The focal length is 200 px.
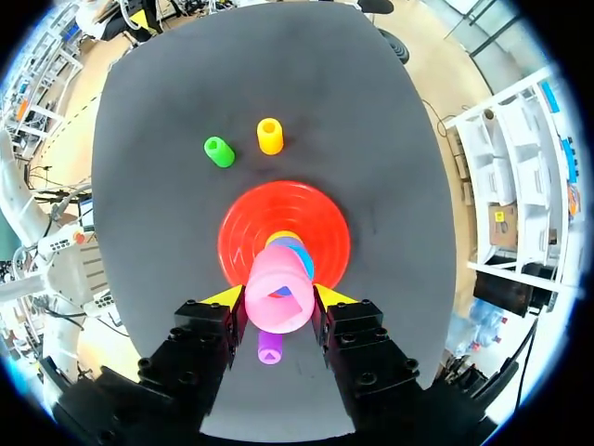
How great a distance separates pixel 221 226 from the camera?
10.00 inches

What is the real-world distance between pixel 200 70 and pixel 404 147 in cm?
36.9

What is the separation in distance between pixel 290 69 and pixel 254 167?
18.1 centimetres

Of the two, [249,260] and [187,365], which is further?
[249,260]

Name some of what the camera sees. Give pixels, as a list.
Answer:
- pink cylinder [279, 289]

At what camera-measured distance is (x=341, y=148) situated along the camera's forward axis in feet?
0.83

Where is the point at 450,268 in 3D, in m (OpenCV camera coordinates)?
(0.299, 0.092, 0.255)

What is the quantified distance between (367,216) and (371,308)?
195 millimetres

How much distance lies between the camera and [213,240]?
25.4cm

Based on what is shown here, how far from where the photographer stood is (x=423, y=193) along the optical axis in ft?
0.83

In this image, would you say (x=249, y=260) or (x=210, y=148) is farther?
(x=249, y=260)

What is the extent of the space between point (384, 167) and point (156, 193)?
34.4 centimetres

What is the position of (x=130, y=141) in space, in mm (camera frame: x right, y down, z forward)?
(-281, -136, 251)

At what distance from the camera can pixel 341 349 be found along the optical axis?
6.1 cm

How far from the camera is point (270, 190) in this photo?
0.770ft

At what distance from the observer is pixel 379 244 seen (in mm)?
255

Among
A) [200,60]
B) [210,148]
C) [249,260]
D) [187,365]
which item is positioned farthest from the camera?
[200,60]

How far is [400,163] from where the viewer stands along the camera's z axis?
254mm
